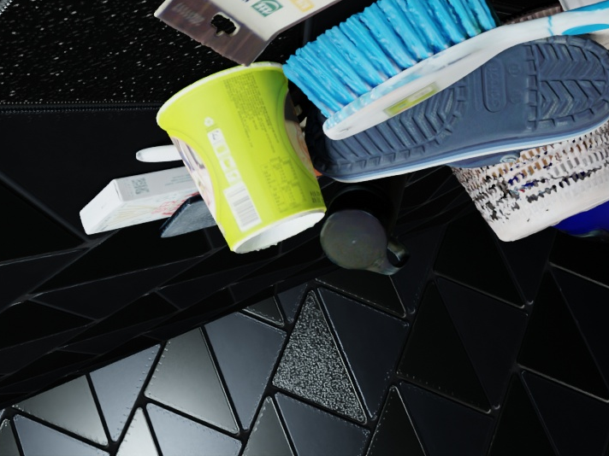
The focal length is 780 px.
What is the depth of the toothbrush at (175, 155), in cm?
68.4
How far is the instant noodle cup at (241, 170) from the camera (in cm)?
61.7
